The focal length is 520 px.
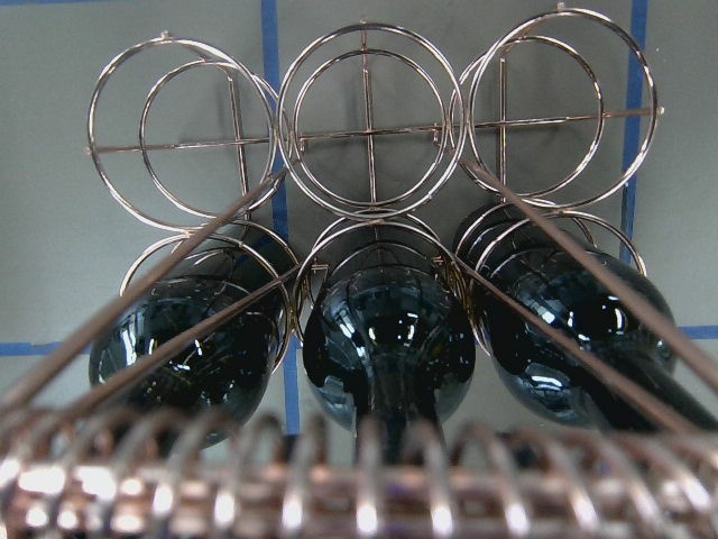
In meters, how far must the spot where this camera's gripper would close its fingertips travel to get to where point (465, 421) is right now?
0.25

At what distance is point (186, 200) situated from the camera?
35.9cm

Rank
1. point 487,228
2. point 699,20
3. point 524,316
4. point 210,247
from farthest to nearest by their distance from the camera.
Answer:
point 699,20, point 487,228, point 210,247, point 524,316

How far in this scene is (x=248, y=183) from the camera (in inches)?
13.97

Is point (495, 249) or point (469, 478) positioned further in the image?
point (495, 249)

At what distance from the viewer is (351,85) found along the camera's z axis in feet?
1.12

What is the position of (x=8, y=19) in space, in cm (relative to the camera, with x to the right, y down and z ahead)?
(-22.9, -16.2, 33.6)

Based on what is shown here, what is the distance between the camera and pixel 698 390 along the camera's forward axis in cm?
38.5

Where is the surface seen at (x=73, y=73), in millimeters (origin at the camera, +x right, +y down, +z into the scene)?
(-190, -129, 342)

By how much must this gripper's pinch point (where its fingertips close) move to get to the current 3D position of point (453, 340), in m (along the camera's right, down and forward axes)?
(0.023, -0.031, 0.036)

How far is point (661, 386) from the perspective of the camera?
155 millimetres

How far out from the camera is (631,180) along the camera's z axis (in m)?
0.35

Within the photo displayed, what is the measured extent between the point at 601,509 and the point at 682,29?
345 millimetres

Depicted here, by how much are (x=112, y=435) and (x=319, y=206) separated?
248 millimetres

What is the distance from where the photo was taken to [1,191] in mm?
359

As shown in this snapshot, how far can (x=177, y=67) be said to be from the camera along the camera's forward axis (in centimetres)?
33.7

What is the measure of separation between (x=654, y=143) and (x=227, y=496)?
0.35 m

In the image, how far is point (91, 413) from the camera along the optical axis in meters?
0.14

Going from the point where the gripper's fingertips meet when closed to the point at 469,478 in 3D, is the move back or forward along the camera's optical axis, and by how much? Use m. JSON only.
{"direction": "back", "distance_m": 0.050}

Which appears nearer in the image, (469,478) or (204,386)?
(469,478)

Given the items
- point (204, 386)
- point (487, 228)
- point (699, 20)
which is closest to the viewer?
point (204, 386)

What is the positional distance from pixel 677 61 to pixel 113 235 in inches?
15.55

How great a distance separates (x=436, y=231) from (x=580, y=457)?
0.26 metres

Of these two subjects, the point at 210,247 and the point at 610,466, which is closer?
the point at 610,466

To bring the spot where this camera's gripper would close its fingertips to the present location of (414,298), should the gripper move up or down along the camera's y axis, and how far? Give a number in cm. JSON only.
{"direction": "up", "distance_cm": 4.7}

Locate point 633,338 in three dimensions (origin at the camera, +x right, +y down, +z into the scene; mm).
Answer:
(95, 24, 182)

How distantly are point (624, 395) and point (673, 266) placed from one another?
0.26m
